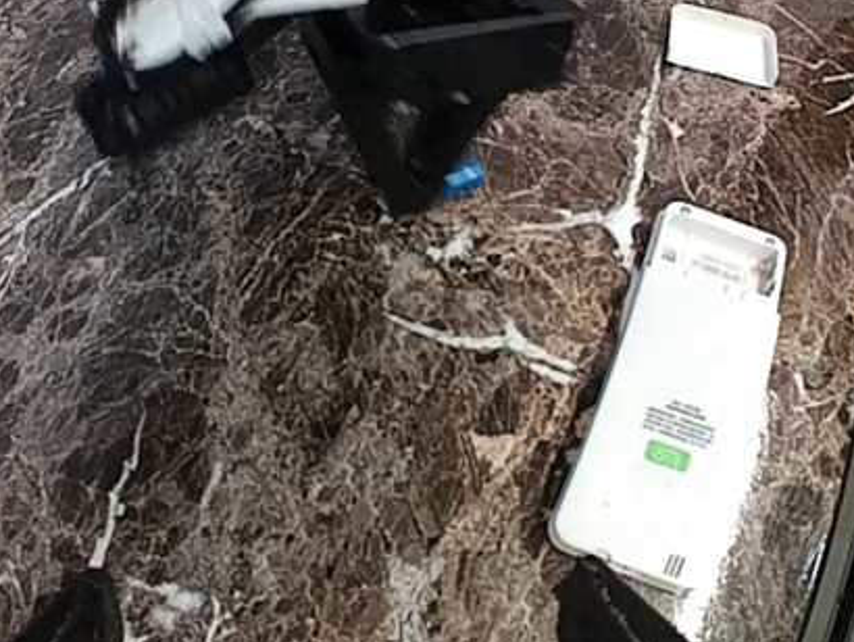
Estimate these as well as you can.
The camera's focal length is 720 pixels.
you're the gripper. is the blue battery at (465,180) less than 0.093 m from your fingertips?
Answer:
no
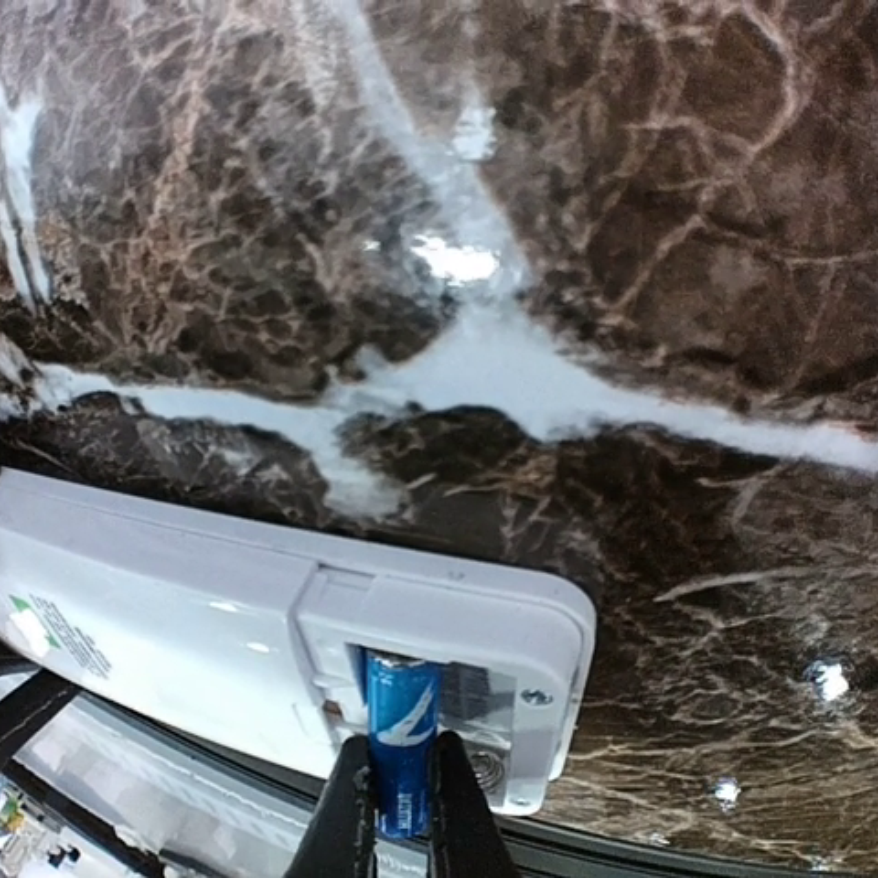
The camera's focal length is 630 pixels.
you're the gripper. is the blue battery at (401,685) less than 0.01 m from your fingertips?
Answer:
no
